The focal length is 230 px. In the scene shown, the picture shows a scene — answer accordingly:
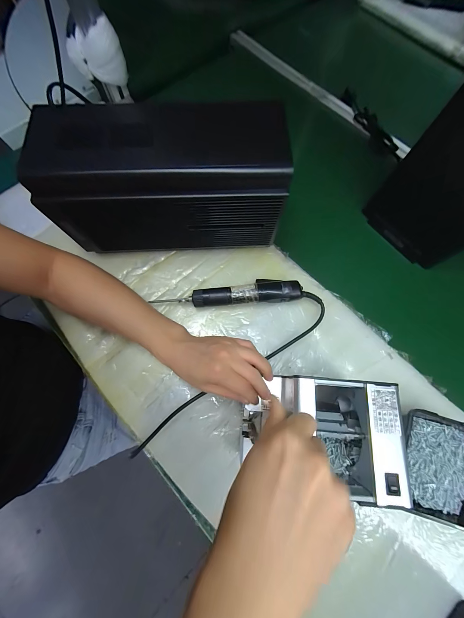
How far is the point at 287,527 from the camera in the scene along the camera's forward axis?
140 millimetres

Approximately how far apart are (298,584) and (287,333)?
1.059ft

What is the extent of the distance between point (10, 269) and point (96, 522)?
1.232 metres

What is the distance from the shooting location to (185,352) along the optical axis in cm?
31.9

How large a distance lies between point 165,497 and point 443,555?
108.5 cm

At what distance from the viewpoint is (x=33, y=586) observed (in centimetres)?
91.6

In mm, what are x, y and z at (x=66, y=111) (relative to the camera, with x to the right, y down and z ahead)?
(-231, -276, 327)

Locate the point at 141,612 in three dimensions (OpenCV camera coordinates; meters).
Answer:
(-0.347, 1.165, 0.899)

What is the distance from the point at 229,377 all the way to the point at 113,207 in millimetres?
292

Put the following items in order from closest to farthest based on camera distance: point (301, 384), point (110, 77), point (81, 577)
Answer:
point (301, 384)
point (110, 77)
point (81, 577)

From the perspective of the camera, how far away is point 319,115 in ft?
2.221

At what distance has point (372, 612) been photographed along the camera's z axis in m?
0.327

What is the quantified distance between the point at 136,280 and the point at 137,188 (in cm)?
19.2

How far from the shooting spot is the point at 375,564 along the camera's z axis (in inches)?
13.54

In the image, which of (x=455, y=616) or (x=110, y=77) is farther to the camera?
(x=110, y=77)

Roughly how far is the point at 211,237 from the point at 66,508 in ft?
4.417

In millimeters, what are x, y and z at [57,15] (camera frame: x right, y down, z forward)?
(-347, -586, 467)

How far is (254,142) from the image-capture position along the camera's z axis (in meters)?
0.548

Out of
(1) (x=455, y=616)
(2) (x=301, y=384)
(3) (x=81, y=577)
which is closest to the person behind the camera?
(2) (x=301, y=384)

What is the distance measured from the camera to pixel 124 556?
3.159 ft

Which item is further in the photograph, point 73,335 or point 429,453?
point 73,335

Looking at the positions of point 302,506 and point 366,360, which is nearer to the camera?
point 302,506

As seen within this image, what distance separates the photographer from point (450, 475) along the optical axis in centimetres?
32.9
